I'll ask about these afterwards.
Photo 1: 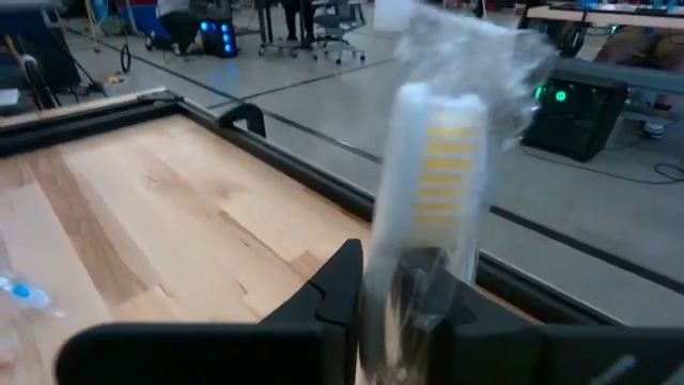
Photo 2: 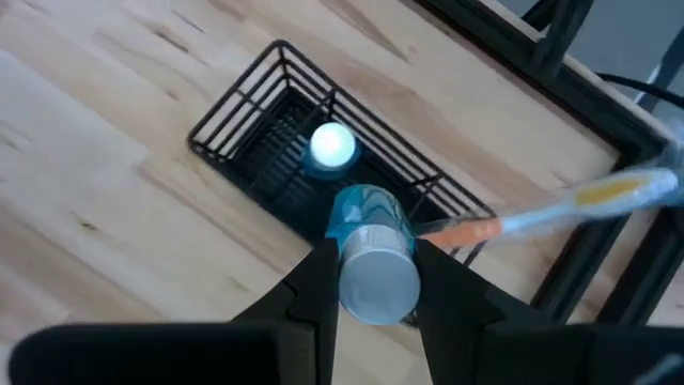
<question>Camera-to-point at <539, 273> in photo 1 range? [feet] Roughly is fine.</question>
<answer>Approximately 5 ft.</answer>
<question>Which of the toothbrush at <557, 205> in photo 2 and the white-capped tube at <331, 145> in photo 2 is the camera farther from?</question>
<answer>The white-capped tube lies farther out.</answer>
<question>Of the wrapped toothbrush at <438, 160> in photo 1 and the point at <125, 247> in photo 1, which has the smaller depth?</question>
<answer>the wrapped toothbrush at <438, 160> in photo 1</answer>
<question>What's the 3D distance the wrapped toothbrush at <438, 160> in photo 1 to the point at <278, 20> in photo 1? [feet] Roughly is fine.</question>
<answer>They're about 19 ft apart.</answer>
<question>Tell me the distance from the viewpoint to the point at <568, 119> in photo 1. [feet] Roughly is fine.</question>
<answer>It's roughly 8 ft from the lens.</answer>
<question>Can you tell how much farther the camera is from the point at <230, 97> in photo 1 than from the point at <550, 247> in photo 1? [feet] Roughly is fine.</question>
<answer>The point at <230, 97> in photo 1 sits 6 ft further back.</answer>
